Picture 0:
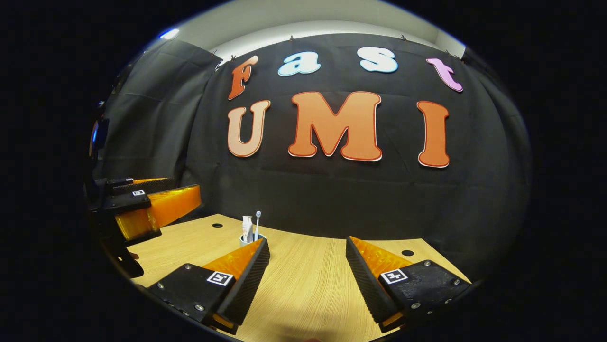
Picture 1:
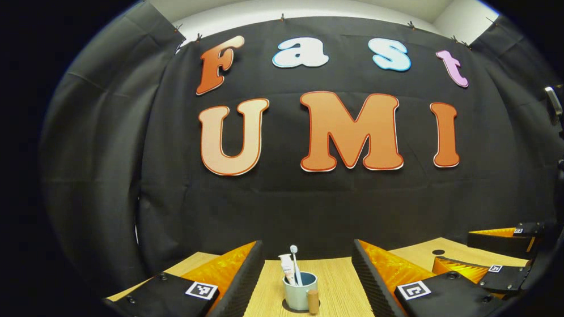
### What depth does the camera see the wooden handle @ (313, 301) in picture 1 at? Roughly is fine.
28 cm from the camera.

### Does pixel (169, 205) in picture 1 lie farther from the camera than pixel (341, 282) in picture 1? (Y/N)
Y.

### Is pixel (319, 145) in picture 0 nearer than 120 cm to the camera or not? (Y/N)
Y.

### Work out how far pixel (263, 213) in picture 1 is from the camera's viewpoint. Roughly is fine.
Maybe 66 cm.

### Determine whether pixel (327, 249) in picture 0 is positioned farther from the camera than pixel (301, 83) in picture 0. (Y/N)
N.

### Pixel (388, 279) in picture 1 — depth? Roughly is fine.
Depth: 7 cm.

